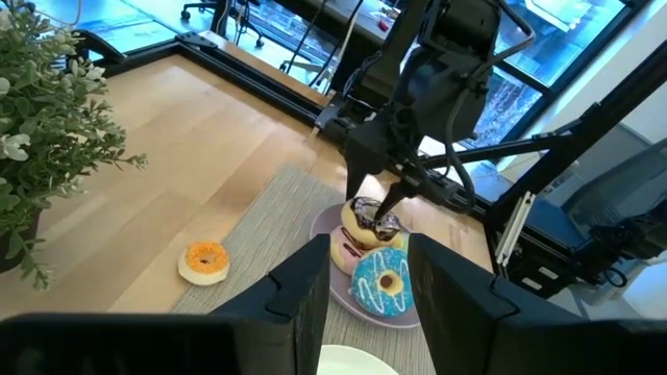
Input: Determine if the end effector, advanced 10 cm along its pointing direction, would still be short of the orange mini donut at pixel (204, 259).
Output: yes
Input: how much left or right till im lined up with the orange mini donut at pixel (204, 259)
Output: left: 15.0 cm
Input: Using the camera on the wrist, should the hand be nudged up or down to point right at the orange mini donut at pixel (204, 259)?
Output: down
